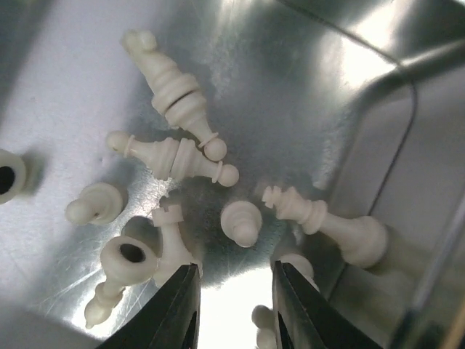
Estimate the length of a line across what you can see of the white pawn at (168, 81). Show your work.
True span ≈ 4.8 cm
Edge pixels: (143, 30), (207, 157)
Span in pixels = sqrt((207 - 143)^2 + (157 - 30)^2) = 142 px
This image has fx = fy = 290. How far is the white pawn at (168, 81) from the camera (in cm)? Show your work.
Depth = focal length * true span / span in pixels = 290 * 4.8 / 142 = 9.8 cm
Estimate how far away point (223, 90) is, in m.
0.11
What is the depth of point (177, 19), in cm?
10.8
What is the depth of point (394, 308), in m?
0.08
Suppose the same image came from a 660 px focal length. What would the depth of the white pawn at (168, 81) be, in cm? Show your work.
Depth = focal length * true span / span in pixels = 660 * 4.8 / 142 = 22.3 cm
